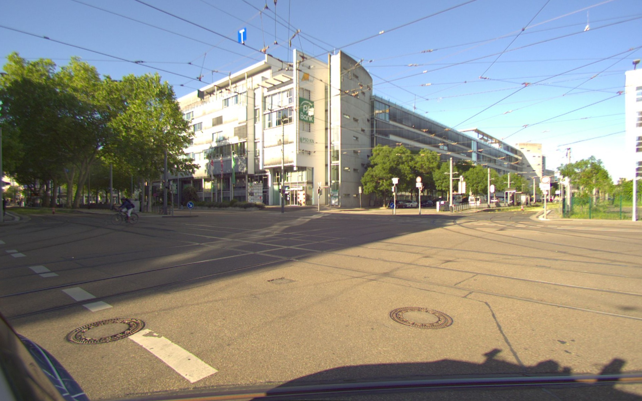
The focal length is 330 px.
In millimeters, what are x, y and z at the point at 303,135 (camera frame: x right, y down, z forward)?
(-2125, -10200, 54583)

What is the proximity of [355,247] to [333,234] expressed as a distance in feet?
12.9

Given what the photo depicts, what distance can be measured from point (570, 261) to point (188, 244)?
35.2 ft

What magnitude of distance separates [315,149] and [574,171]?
36.8m

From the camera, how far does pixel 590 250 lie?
946cm

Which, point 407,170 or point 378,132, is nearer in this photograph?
point 407,170

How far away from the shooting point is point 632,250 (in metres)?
9.45

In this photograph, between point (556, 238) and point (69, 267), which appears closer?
point (69, 267)

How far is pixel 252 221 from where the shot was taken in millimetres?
22327

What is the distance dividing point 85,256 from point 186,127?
31.8 meters

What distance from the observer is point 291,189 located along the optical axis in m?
61.6

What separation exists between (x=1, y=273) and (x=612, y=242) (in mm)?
16777

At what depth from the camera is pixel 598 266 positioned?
723 centimetres

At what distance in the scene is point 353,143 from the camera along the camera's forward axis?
57.7 m

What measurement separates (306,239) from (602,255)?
28.6 feet

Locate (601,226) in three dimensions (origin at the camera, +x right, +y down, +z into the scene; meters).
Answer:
(15.05, 1.40, 17.61)

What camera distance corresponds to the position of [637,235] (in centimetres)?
1316

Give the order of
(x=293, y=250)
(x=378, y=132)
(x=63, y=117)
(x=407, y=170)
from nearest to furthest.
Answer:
(x=293, y=250) < (x=63, y=117) < (x=407, y=170) < (x=378, y=132)

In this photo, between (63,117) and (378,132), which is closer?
(63,117)

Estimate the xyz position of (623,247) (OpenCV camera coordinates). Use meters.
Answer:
(9.33, 1.41, 10.11)

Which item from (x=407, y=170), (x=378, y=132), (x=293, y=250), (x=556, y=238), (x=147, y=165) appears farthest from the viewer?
(x=378, y=132)

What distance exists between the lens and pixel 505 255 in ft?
28.9

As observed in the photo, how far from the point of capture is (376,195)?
6457cm
